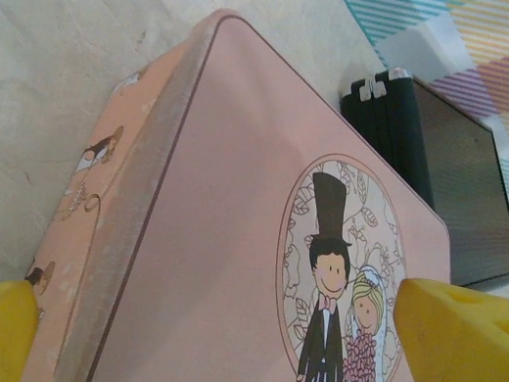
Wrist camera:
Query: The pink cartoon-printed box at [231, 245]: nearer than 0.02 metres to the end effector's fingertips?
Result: no
